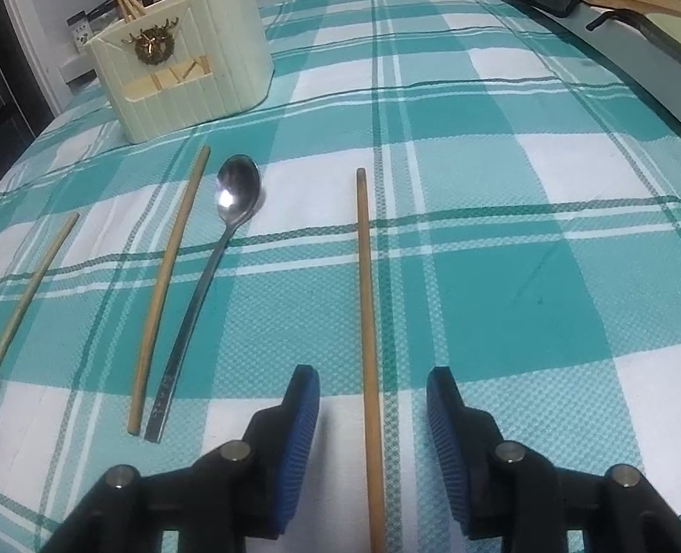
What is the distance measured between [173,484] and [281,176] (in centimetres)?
21.8

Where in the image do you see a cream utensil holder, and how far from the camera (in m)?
(185, 75), 0.302 m

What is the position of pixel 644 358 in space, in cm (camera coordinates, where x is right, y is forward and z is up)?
(13.0, 12.9, -3.6)

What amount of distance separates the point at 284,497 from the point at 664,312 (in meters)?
0.180

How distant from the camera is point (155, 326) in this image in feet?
0.630

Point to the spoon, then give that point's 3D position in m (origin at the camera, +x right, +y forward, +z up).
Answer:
[214,265], at (-0.071, 0.213, 0.006)

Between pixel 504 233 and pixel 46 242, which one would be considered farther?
pixel 46 242

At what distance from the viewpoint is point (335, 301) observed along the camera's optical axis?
0.604 ft

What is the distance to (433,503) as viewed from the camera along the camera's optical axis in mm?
118

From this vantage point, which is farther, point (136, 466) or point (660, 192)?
point (660, 192)

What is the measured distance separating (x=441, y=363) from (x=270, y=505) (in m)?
0.106

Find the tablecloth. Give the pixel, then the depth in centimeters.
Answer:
(569, 212), 19.0 centimeters

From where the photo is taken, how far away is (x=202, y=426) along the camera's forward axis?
15.4 cm

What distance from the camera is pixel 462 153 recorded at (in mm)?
238

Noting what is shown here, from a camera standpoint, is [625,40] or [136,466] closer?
[136,466]

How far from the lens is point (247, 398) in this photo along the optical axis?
0.159 m

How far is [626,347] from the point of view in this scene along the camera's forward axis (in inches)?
5.31

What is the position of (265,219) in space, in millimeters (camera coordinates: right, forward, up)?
(-45, 230, 33)

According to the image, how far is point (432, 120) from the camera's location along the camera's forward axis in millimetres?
268

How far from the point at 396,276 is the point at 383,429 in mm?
75
